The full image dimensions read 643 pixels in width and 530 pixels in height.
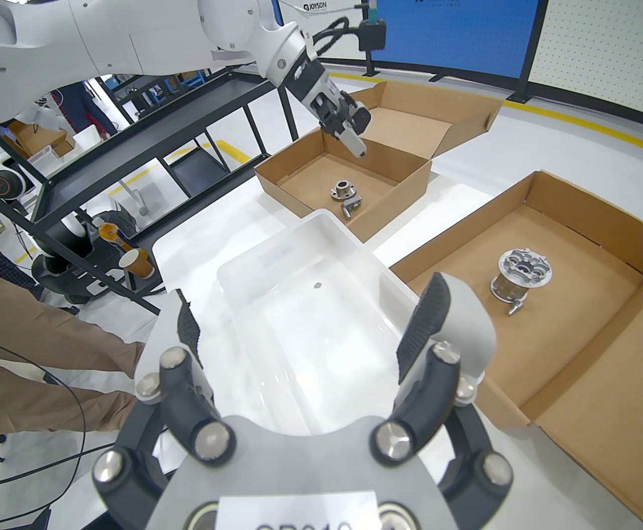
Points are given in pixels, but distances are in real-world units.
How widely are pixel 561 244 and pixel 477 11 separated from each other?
73.71 inches

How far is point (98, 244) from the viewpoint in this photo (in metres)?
1.22

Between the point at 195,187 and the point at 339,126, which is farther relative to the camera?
the point at 195,187

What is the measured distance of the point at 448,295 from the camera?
0.272ft

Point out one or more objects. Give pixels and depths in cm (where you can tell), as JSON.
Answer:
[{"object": "clear plastic bin", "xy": [326, 215]}, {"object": "gear-topped hub", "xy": [523, 274], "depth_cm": 28.4}]

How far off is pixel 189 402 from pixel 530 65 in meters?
2.13

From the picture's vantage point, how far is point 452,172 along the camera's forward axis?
1349mm

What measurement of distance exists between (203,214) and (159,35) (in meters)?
0.39

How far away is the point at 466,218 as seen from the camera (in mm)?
349

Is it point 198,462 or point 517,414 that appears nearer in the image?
point 198,462

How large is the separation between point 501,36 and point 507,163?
2.649ft

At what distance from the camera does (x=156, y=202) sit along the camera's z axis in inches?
81.81

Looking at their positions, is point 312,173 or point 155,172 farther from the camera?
point 155,172

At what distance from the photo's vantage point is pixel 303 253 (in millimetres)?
422

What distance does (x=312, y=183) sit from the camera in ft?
1.87

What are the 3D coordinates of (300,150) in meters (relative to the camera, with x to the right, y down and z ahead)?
(-0.038, -0.280, 0.607)

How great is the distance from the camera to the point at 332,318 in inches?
14.40

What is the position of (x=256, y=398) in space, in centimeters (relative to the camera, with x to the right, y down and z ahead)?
(-7.9, 18.4, 32.3)
